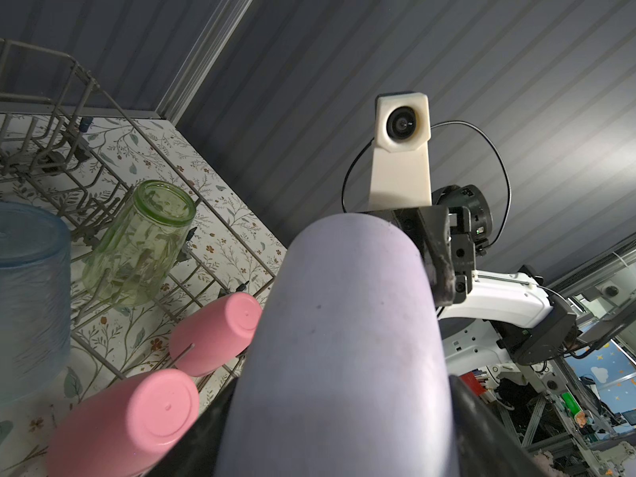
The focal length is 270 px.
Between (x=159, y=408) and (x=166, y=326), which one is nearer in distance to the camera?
(x=159, y=408)

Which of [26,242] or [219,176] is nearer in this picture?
[26,242]

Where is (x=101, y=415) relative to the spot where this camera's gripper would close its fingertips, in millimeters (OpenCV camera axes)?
(-175, 78, 128)

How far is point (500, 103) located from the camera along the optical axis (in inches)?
21.90

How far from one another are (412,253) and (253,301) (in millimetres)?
291

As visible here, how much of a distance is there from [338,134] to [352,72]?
0.132m

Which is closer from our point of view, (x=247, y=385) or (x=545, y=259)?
(x=247, y=385)

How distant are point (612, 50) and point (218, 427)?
83.6 centimetres

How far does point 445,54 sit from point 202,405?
2.469 ft

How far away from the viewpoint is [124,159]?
547 millimetres

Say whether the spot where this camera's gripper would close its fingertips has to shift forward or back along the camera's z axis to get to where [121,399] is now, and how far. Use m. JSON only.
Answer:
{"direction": "forward", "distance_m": 0.127}

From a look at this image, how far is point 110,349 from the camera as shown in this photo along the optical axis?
35.8 centimetres

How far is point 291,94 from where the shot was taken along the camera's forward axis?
0.669 metres

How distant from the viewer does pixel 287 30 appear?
2.048ft

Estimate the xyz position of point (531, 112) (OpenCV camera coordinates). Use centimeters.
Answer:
(47.1, -26.1, 54.6)

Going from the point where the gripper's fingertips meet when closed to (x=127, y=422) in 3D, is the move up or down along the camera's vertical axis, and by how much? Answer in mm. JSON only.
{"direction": "down", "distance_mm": 76}

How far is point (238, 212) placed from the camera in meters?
0.711

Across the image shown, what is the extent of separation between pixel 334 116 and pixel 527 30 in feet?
1.405

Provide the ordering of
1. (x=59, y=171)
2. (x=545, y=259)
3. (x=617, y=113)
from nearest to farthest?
(x=59, y=171)
(x=617, y=113)
(x=545, y=259)

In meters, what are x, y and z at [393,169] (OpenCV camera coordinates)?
(0.051, -0.044, 0.176)

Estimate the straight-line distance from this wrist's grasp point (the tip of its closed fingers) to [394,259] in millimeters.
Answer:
47

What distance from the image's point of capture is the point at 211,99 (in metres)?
0.727

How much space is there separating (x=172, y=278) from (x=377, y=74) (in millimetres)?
571

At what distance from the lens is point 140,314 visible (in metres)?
0.405

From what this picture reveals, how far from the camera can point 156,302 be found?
398mm

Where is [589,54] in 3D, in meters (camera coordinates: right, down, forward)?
(0.550, -0.350, 0.488)

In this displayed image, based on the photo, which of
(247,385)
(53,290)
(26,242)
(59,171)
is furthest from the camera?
(59,171)
